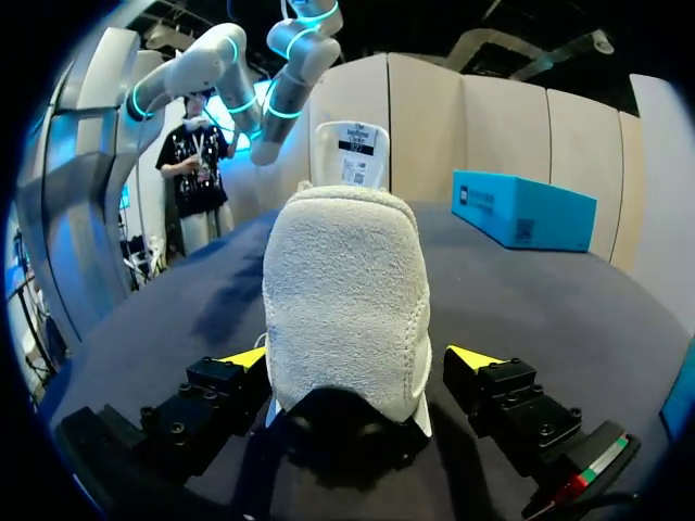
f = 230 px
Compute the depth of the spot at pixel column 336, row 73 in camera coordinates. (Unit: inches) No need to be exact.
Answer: 55 in
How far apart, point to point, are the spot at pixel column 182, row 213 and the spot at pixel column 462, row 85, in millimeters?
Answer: 2358 mm
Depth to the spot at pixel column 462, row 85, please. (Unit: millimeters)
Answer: 1374 mm
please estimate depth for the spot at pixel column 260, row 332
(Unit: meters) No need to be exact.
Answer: 0.19 m
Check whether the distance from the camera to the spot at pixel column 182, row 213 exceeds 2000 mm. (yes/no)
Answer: No
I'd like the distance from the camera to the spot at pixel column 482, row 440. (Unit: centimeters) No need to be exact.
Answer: 9 cm
